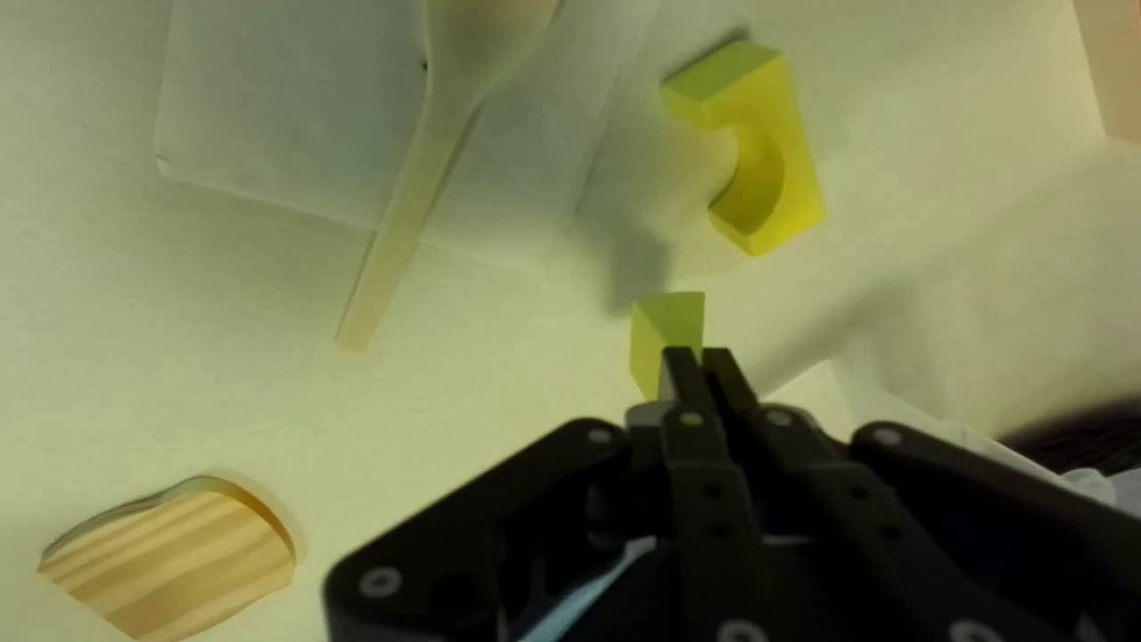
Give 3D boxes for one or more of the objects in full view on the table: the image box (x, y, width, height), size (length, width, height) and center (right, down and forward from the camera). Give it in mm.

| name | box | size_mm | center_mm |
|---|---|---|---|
| yellow arch block | [663, 42, 162, 214] | [61, 32, 30] | [57, -58, 219] |

